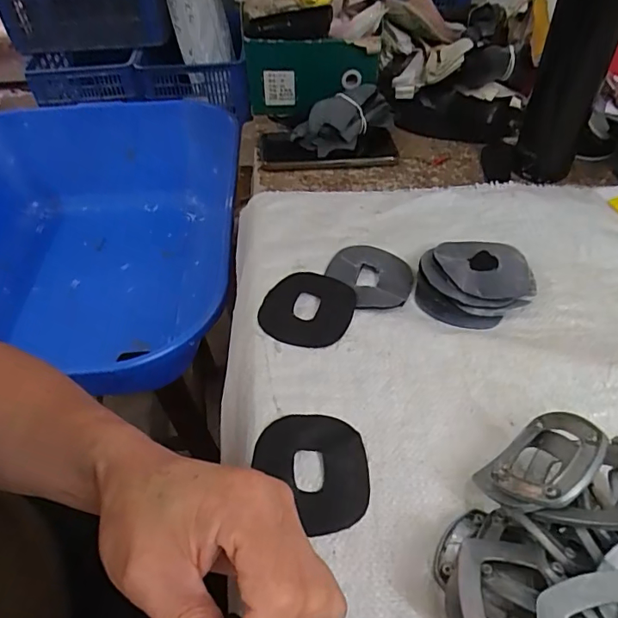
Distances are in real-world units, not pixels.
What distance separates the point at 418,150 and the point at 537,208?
169mm

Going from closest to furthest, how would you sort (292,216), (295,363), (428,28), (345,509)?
(345,509)
(295,363)
(292,216)
(428,28)

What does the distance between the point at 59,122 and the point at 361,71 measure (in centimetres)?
58.7

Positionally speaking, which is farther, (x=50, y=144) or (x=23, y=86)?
(x=23, y=86)

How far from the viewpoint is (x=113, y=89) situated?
5.928 feet

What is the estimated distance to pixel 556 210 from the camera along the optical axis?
52.0 cm

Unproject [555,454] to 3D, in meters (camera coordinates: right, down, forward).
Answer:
(0.148, 0.087, 0.296)

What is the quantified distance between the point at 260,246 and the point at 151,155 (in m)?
0.57

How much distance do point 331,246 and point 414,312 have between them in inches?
4.31

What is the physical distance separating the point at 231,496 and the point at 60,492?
0.421 ft

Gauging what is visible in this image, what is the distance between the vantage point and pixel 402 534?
29.8 cm

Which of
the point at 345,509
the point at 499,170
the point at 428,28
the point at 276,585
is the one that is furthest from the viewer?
the point at 428,28

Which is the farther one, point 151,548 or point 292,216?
point 292,216

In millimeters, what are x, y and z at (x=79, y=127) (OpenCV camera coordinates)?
(-428, -338, 920)

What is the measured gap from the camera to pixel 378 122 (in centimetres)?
62.1

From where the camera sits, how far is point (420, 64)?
0.71 m

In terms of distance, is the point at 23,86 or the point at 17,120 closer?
the point at 17,120

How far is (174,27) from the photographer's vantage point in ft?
5.88

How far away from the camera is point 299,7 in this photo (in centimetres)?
65.9

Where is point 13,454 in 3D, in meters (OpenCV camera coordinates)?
(-0.158, 0.078, 0.263)

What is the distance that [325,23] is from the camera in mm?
615

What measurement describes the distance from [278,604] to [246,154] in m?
1.24

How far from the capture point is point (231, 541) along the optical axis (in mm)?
176
